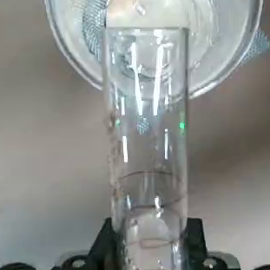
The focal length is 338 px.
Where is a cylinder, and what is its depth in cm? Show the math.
Pixel: (144, 173)
Opposite edges: (110, 177), (187, 177)
Span in the image = 187 - 110 = 77 px
Actual span ≈ 3.0 cm
Depth = focal length * actual span / span in the image = 338 * 3.0 / 77 = 13.2 cm
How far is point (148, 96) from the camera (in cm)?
12.3
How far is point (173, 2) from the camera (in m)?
0.247
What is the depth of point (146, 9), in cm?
24.7
